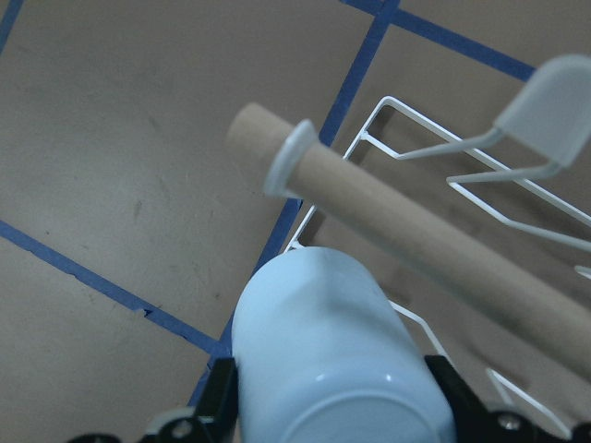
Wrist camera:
Given 0.1 m, is the spot at (162,41) nearer the camera than that? Nope
Depth of the spot at (334,64) from the viewer? (in m) 0.268 m
Range to the cup at (342,361)? (in m) 0.118 m
Tell me the distance from the camera to the spot at (402,378). (in m) 0.117 m
What's the distance from my viewpoint to the spot at (432,358)? (in m) 0.148 m
When you look at this picture and think about how far things are from the camera, which would you say is nearer, the spot at (338,174) or the spot at (131,338)? The spot at (338,174)
The spot at (515,379): more than 0.51 m from the lens or not? Nope
